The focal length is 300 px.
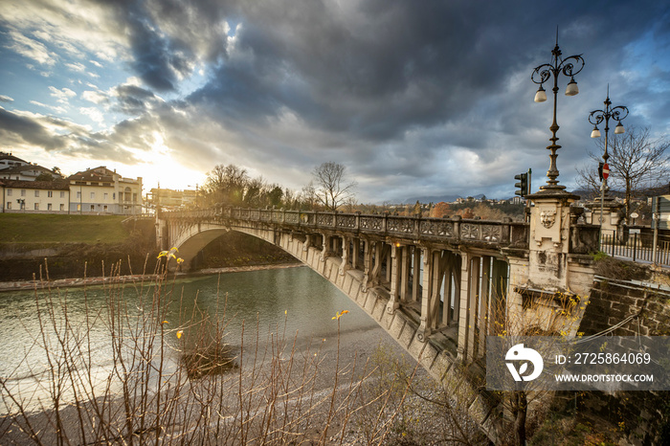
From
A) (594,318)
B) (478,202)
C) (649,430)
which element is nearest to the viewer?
(649,430)

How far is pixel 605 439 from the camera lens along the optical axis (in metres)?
7.45

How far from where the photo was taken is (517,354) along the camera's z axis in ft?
28.4

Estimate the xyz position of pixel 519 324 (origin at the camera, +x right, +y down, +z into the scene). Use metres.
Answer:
(5.61, 3.11, 9.13)

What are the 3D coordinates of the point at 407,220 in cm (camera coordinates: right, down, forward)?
(316, -10, 1312)

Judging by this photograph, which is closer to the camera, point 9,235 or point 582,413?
point 582,413

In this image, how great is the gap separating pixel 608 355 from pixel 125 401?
10711mm

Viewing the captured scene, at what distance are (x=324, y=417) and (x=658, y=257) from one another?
13766 mm

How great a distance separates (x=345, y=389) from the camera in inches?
602

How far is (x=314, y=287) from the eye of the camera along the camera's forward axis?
34.6 meters

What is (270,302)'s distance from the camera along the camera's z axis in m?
28.6

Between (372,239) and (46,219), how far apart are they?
54894mm

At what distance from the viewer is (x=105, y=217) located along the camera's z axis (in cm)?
5241

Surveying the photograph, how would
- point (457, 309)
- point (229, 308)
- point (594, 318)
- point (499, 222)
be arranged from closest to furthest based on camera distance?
point (594, 318) < point (499, 222) < point (457, 309) < point (229, 308)

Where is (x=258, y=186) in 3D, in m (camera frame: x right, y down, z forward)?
(-18.03, -8.73, 71.00)

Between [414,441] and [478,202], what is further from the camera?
[478,202]

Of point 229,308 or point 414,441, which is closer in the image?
point 414,441

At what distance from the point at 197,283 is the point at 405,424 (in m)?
30.4

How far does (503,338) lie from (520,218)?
5131 mm

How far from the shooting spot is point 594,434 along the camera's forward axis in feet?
24.9

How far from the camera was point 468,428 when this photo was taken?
11.7 m

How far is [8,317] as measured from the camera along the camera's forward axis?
72.2 feet

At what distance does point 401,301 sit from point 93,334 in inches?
804
